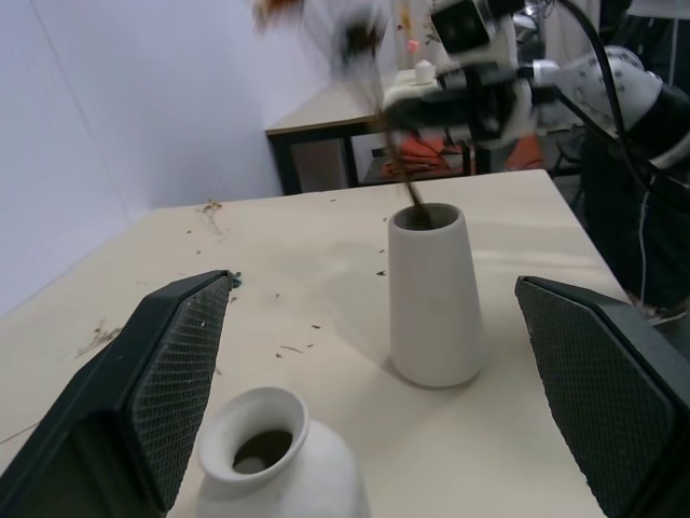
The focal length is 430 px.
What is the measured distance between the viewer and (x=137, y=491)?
64 millimetres

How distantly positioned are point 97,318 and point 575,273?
1.846 ft

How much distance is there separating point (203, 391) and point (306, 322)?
14.50 inches

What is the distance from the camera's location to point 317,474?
7.10 inches

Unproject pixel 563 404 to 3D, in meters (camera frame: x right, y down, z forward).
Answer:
(0.043, 0.028, 0.083)

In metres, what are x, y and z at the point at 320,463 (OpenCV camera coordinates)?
(-0.011, 0.089, 0.185)

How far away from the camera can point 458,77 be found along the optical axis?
1.011 ft

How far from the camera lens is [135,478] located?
62 millimetres

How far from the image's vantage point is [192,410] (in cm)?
7.8

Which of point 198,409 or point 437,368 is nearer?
point 198,409

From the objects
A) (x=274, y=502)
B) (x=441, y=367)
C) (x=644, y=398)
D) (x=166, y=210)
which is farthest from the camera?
(x=166, y=210)

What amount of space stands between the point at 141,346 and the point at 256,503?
0.429ft

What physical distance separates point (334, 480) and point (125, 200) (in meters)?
0.78

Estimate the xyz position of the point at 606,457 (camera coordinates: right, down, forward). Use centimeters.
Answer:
(4.3, 3.3, 7.0)

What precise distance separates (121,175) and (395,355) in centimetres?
69.0

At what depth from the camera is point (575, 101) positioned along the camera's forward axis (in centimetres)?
34.3

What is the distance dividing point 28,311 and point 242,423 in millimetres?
567

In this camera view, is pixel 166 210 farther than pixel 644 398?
Yes

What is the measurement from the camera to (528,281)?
104 millimetres

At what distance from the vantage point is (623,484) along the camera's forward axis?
0.215 feet

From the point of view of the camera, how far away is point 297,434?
0.18m

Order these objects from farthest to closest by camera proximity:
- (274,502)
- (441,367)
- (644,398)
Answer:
(441,367)
(274,502)
(644,398)

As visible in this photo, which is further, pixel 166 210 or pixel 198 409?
pixel 166 210
